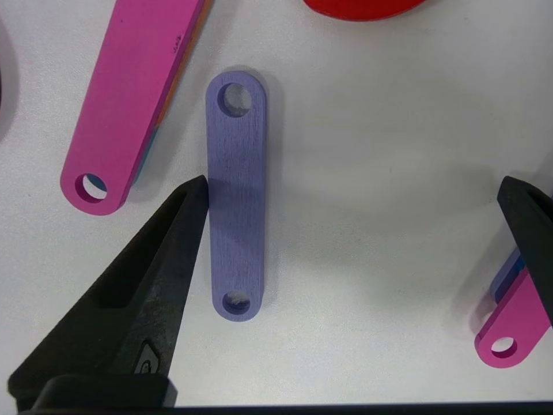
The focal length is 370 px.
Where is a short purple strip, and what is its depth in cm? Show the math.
Pixel: (237, 196)
Edges: (235, 71), (243, 321)
Span in pixels = √((243 - 235)² + (321 - 71)²) = 250 px
Real span ≈ 8.7 cm
Distance from the camera = focal length · real span / span in pixels = 370 · 8.7 / 250 = 12.9 cm
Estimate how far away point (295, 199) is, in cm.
12.9
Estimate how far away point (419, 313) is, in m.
0.143
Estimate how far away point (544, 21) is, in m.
0.111
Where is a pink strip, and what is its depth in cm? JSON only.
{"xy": [131, 98], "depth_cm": 10.9}
